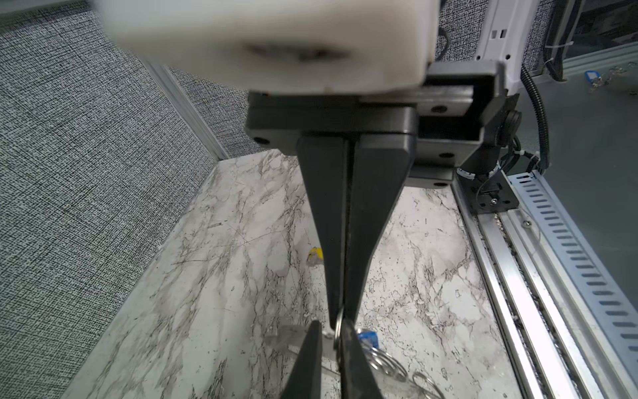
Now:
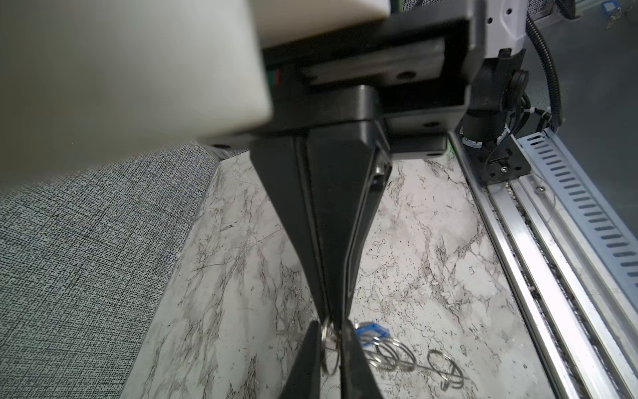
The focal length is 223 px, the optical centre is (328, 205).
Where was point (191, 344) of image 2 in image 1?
[157, 341]
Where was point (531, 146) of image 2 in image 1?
[520, 183]
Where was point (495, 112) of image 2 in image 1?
[490, 147]
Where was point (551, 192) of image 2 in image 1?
[537, 227]
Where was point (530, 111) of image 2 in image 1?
[520, 153]
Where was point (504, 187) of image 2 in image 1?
[493, 218]
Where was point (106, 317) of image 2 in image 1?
[68, 300]
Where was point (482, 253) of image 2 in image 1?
[469, 278]
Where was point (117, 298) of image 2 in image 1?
[85, 282]
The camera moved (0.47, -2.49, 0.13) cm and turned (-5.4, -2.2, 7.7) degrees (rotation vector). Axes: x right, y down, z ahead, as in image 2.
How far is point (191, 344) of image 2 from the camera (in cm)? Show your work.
Match in image 1: (157, 341)
Lens distortion: small, but non-square pixels can throw off triangulation
Depth ≈ 43.8 cm
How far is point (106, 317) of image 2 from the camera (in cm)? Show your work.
Match in image 1: (68, 300)
Lens distortion: small, but non-square pixels can throw off triangulation
Depth ≈ 48.3 cm
